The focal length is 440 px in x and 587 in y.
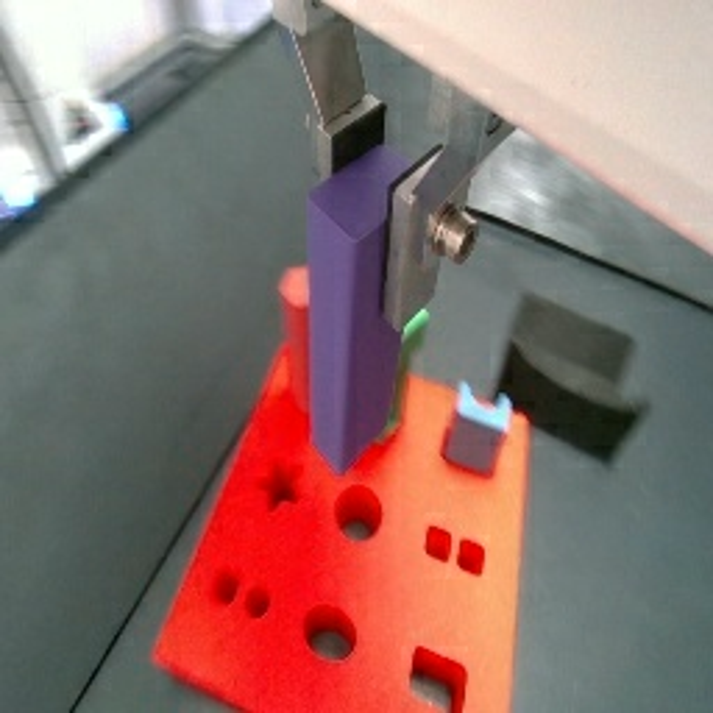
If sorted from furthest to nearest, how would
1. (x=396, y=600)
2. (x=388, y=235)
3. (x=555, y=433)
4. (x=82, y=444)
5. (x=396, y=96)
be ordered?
(x=396, y=96) → (x=555, y=433) → (x=82, y=444) → (x=396, y=600) → (x=388, y=235)

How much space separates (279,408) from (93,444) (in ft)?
0.484

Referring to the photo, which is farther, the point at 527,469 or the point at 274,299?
the point at 274,299

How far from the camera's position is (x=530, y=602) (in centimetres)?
35.6

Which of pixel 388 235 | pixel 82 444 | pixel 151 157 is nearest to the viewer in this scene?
pixel 388 235

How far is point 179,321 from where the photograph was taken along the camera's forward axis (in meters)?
0.394

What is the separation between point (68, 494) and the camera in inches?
12.65

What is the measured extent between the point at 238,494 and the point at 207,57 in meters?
0.866

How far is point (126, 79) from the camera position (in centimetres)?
84.8

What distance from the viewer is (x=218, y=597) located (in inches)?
12.63

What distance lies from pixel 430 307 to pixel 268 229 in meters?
0.199

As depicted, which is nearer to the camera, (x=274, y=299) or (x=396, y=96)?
(x=274, y=299)

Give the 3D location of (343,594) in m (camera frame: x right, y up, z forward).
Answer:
(-0.003, -0.126, 0.310)

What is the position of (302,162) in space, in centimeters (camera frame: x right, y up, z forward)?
(-5.4, 17.3, 51.2)

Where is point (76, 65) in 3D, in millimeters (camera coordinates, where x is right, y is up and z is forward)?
(-305, 248, 485)

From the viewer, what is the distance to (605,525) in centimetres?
39.0

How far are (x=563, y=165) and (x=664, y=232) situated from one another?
0.437 feet

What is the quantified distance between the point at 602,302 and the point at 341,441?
0.474 m

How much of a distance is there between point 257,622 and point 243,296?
237mm

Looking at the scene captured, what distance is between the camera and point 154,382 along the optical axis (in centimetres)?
37.3

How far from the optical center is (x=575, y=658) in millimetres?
336

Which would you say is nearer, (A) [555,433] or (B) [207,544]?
(B) [207,544]

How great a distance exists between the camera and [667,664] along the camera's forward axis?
0.336 meters
